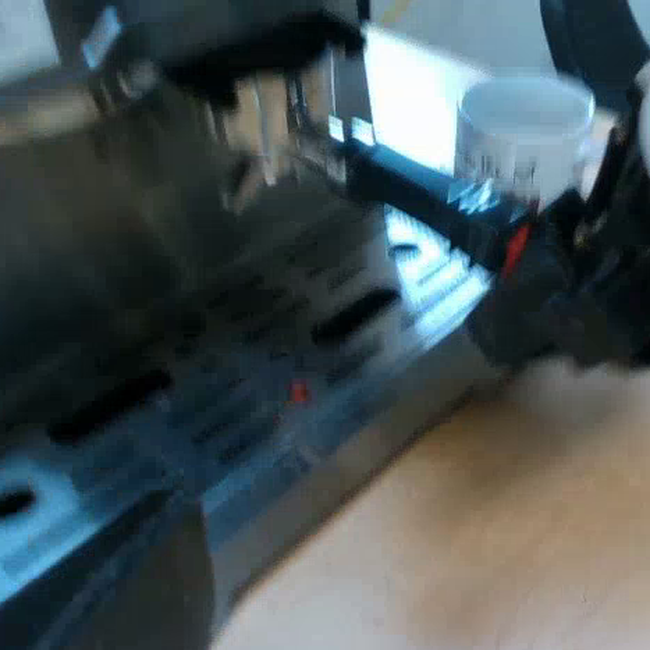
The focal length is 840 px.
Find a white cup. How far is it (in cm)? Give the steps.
Pixel: (542, 138)
Opposite edges: (459, 124), (586, 149)
Size in pixels = √((586 - 459)² + (149 - 124)²) = 129 px
Physical size ≈ 7.4 cm
Depth = focal length · physical size / size in pixels = 840 · 7.4 / 129 = 48.2 cm
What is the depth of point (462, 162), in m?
0.50
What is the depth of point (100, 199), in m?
0.35
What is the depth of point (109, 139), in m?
0.34
